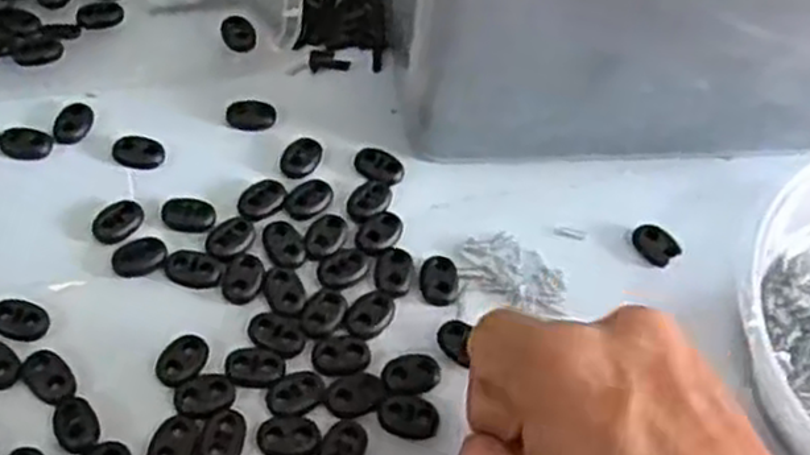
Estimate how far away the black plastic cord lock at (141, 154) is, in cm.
40.4
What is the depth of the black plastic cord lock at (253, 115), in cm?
42.3
